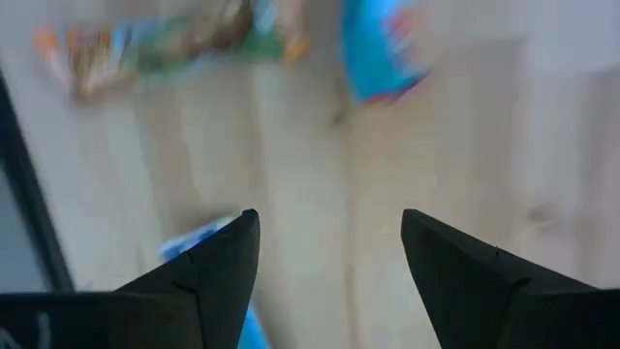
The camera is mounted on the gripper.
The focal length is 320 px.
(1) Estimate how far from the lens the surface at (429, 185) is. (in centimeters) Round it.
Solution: 17
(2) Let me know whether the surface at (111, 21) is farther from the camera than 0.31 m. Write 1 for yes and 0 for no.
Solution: 0
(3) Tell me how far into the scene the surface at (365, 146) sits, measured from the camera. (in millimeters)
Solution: 167
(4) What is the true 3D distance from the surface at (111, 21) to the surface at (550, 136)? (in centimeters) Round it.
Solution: 23
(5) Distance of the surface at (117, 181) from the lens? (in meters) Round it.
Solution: 0.18
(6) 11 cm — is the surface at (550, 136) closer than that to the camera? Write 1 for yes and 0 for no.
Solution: 0
